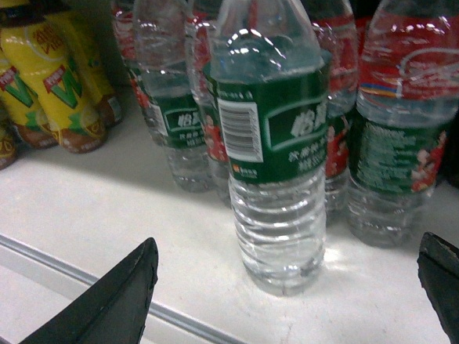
<question>Would an arrow drawn from the gripper pointing toward the bottle @ column 417, row 54 aim to the left or right?</question>
<answer>right</answer>
<question>Where should a highlight box go to cover the bottle @ column 417, row 54, right or left?</question>
<answer>right</answer>
<question>If you swept your eyes down from the top edge of the picture, which of the bottle @ column 417, row 54 or the dark green label @ column 394, row 160 would you come to first?</question>
<answer>the bottle</answer>
